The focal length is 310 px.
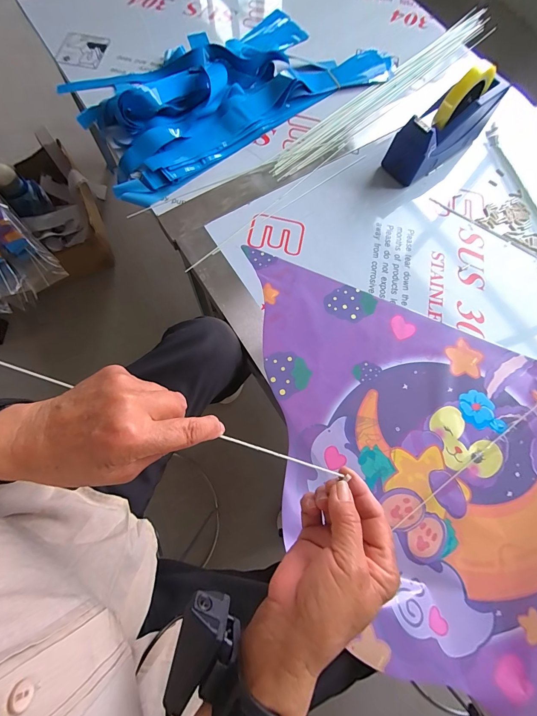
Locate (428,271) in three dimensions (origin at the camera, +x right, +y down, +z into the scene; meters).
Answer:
(0.271, -0.147, 0.536)

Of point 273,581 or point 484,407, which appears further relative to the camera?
point 484,407

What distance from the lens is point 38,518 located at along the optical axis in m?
0.298

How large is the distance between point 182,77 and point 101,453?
74.0 centimetres

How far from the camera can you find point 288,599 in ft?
0.695

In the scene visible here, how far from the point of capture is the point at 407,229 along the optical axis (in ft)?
1.822

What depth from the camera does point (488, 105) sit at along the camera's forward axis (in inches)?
20.97

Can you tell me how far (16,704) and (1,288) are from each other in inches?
34.78

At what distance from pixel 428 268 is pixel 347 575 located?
1.630 feet

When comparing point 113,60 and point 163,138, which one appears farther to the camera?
point 113,60

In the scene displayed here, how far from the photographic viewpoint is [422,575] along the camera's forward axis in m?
0.413

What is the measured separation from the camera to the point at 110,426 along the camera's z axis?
0.602 ft

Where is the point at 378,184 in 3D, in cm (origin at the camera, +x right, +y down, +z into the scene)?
(20.4, -32.3, 58.2)

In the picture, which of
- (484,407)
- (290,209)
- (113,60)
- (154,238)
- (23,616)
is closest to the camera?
(23,616)

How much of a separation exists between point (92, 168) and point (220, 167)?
95.2 centimetres

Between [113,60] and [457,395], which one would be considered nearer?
[457,395]

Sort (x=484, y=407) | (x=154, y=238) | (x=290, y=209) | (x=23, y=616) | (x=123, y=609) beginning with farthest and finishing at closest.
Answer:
(x=154, y=238) > (x=290, y=209) > (x=484, y=407) > (x=123, y=609) > (x=23, y=616)

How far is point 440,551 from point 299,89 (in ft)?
2.650

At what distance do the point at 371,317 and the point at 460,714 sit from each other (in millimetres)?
989

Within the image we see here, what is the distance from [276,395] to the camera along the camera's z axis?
46.8 cm

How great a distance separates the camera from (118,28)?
0.776 m

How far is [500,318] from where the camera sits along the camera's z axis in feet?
1.704

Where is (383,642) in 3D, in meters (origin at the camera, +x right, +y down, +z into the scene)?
(0.128, 0.318, 0.357)
